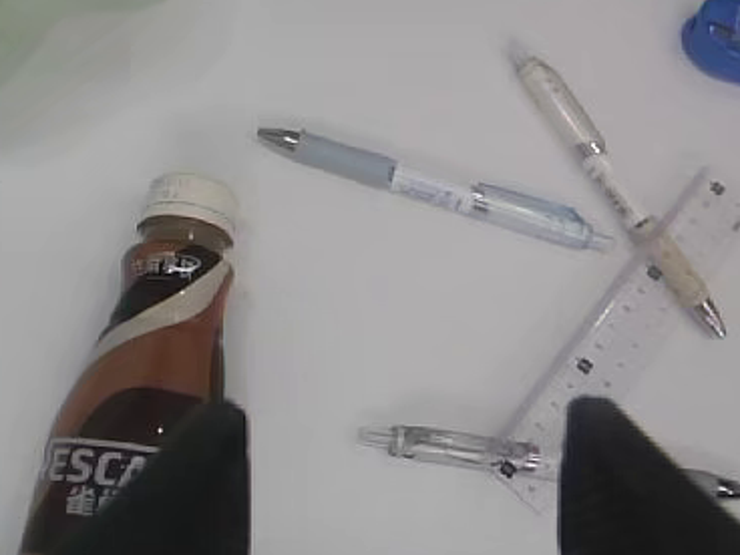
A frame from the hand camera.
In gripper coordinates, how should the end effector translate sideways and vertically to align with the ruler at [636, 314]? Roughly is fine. Right by 9cm / down by 10cm.
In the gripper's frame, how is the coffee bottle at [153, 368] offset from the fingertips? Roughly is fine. Left by 8cm / down by 8cm / forward by 17cm.
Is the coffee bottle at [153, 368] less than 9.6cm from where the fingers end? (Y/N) N.
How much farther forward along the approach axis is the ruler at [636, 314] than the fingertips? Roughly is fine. 25cm.
